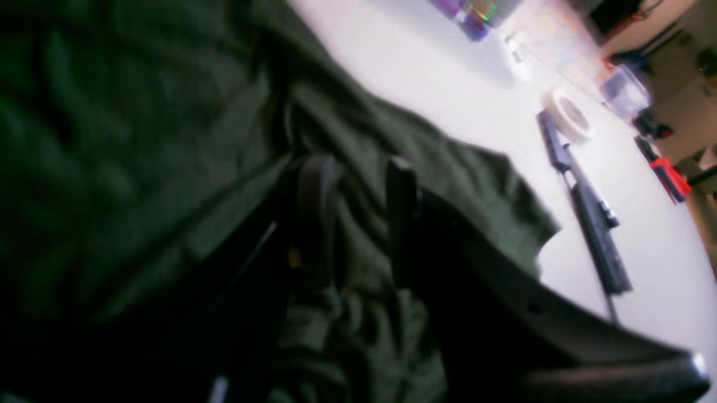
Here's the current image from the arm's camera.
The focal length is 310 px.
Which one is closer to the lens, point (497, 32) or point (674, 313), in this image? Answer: point (674, 313)
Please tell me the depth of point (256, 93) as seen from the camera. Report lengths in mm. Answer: 244
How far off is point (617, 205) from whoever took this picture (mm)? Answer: 507
